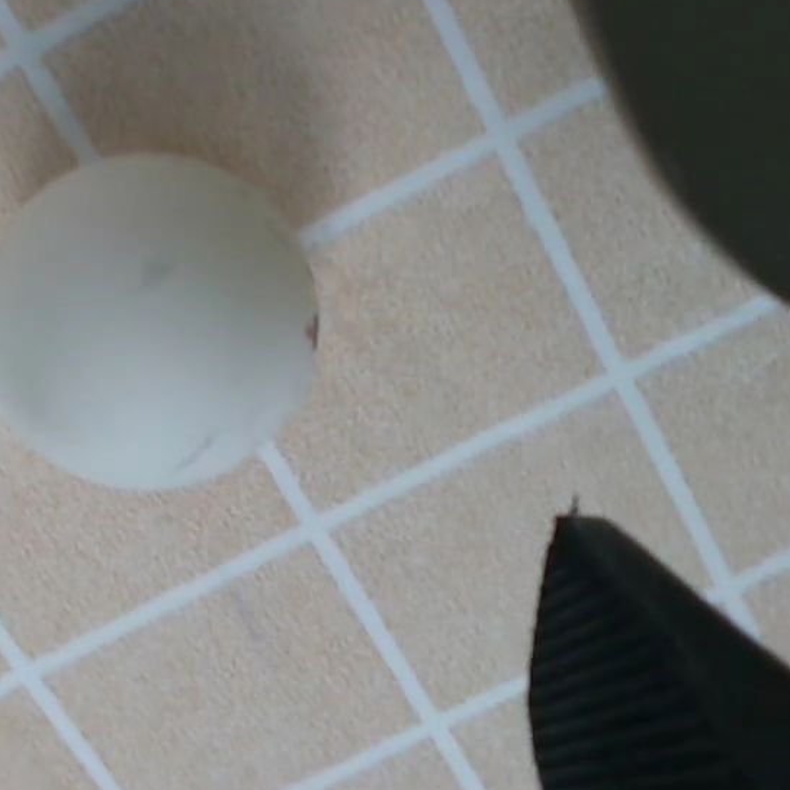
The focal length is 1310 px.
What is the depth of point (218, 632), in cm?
18.4
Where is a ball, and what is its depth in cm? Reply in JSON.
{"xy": [150, 320], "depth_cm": 13.1}
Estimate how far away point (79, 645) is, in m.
0.184
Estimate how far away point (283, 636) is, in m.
0.185
